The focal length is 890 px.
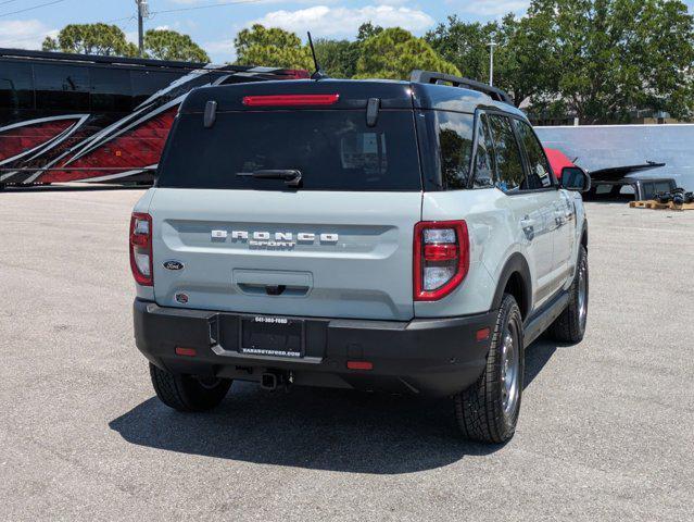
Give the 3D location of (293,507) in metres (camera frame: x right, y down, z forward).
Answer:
(-0.24, 1.09, 3.92)

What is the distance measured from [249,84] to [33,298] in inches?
219

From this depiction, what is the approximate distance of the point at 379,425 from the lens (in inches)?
201

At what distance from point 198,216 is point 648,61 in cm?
5633

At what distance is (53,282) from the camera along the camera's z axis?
34.3 ft

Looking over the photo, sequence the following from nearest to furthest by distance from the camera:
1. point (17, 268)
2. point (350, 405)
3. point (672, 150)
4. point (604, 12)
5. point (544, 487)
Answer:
point (544, 487)
point (350, 405)
point (17, 268)
point (672, 150)
point (604, 12)

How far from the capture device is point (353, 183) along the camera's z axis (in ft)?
14.1

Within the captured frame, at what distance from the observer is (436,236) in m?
4.14

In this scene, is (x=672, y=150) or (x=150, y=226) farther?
(x=672, y=150)

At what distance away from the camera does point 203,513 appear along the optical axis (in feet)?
12.6

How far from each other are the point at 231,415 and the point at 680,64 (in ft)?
185

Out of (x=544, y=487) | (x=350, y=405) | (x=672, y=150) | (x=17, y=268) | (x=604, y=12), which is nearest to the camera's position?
(x=544, y=487)

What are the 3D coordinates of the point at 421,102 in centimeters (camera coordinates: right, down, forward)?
(37, -78, 436)

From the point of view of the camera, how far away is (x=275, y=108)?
4566 millimetres

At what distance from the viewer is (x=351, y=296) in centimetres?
426

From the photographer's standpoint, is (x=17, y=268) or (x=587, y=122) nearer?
(x=17, y=268)

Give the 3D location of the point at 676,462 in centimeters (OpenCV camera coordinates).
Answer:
(166, 102, 447)

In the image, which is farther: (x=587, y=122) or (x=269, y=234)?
(x=587, y=122)

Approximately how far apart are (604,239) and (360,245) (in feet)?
40.3

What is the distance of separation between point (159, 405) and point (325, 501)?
6.19 ft

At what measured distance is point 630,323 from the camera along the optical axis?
8156 mm

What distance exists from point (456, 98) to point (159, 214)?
1.69 metres

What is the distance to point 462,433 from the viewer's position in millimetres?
4758
